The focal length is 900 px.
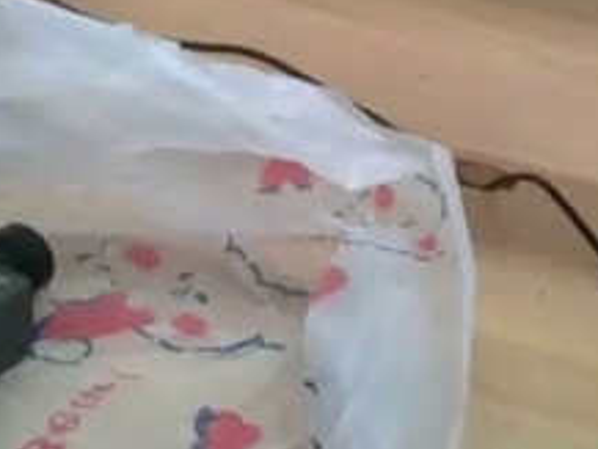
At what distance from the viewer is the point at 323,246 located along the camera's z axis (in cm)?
40.5

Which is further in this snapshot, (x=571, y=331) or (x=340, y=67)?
(x=340, y=67)

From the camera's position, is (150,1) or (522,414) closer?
(522,414)

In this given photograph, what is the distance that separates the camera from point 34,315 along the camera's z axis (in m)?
0.374

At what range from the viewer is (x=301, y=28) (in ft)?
2.036

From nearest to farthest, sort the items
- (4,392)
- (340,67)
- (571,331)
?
(4,392)
(571,331)
(340,67)

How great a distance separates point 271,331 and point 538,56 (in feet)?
0.980

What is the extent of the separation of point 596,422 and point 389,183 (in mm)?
130

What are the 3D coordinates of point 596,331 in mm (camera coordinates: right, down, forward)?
(140, 52, 441)

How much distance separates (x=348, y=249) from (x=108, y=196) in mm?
120

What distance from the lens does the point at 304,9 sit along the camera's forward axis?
614 millimetres

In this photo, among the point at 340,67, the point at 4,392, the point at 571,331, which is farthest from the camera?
the point at 340,67

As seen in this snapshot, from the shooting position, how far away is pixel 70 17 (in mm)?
372

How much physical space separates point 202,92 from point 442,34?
9.90 inches

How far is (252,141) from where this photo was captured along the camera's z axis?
41.1 cm

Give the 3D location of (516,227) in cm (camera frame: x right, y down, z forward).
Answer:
(12.4, 0.3, 53.2)

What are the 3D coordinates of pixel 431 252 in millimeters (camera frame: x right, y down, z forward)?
(50, 11, 355)

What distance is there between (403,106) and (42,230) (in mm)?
296

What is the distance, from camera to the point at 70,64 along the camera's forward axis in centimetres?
37.6

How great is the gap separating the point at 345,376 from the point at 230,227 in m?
0.144

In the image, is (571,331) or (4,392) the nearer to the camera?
(4,392)

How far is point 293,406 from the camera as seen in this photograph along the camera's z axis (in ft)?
1.142

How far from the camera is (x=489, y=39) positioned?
59.2 centimetres
